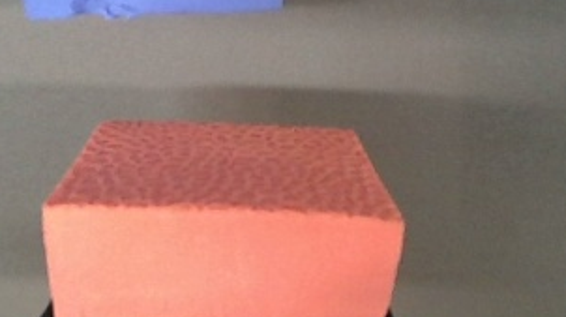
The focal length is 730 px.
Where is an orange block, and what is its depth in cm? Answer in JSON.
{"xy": [223, 257], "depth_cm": 11.8}
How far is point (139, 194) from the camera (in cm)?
12.0
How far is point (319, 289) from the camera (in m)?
0.12
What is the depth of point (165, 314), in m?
0.12
